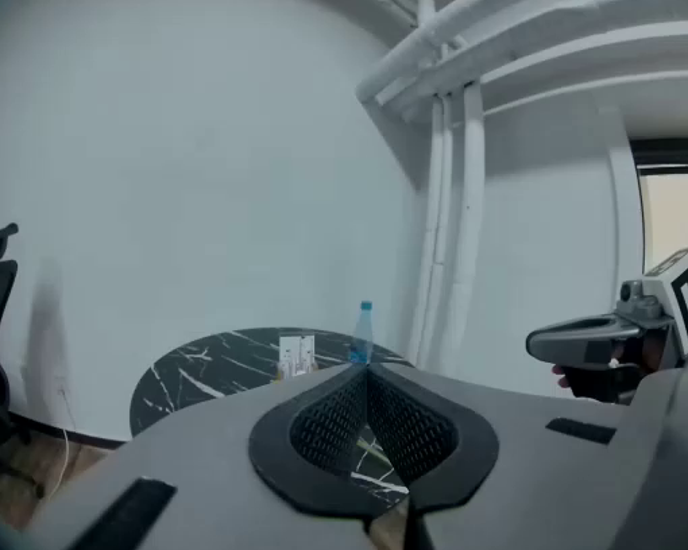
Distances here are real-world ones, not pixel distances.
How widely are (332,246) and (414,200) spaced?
64.2 cm

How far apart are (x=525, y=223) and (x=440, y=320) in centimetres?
57.2

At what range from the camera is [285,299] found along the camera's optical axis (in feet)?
2.946

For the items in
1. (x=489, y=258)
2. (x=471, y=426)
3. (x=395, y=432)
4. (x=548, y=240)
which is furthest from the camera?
(x=489, y=258)

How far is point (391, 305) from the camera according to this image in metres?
1.192

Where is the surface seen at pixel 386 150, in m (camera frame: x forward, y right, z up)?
(1.053, 0.240, 0.731)

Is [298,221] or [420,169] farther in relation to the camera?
[420,169]

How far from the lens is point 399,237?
45.91 inches

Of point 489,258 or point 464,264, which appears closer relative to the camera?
point 464,264

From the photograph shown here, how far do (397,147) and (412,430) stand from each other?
1355 millimetres

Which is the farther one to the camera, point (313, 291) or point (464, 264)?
point (313, 291)

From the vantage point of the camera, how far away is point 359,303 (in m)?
1.083

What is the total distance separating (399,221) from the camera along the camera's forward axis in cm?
115.3

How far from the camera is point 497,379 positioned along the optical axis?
0.731 m

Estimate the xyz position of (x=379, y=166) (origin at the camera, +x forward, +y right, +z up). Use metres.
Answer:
(1.045, 0.195, 0.613)

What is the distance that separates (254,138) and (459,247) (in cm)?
96.9

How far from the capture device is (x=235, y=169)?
28.82 inches

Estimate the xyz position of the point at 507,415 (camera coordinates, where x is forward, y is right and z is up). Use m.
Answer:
(0.045, 0.050, -0.045)

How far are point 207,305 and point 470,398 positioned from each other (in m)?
0.913

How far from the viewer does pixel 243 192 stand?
0.762 meters

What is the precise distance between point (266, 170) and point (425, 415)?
953 mm

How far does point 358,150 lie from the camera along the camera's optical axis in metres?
0.973

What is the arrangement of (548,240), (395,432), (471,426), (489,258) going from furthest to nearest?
(489,258) → (548,240) → (395,432) → (471,426)
